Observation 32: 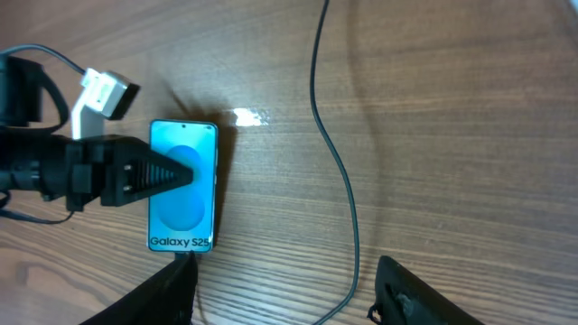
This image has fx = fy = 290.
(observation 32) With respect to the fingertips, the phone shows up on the left side of the frame.
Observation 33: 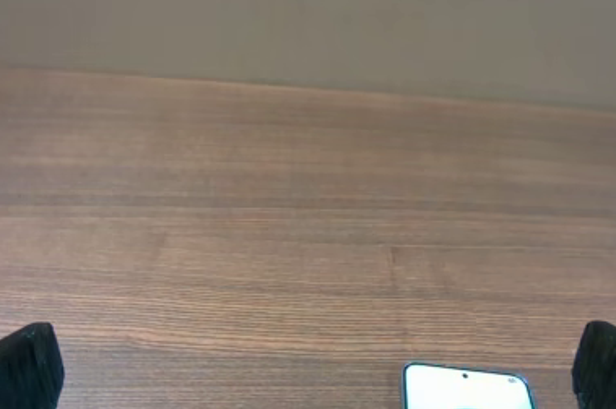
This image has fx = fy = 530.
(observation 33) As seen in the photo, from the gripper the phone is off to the right.
